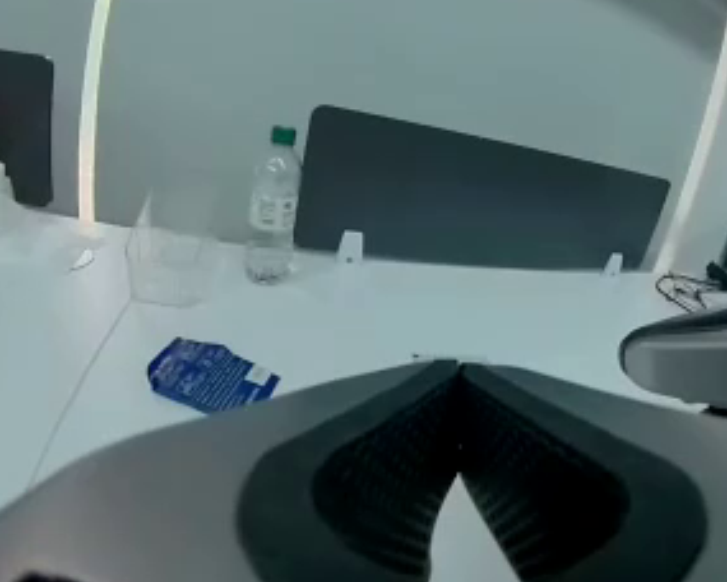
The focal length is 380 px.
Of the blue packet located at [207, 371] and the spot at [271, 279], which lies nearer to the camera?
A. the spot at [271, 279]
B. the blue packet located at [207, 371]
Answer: B.
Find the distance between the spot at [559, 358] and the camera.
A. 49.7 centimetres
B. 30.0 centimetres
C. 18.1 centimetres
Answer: A.
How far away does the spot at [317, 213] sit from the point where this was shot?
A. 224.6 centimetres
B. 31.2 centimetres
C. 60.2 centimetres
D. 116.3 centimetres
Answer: C.
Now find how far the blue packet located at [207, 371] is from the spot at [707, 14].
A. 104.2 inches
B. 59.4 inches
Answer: B.
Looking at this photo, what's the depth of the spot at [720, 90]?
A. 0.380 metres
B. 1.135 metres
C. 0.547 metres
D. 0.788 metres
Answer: D.
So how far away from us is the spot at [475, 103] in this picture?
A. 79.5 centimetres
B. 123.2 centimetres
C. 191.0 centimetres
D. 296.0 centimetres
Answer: A.
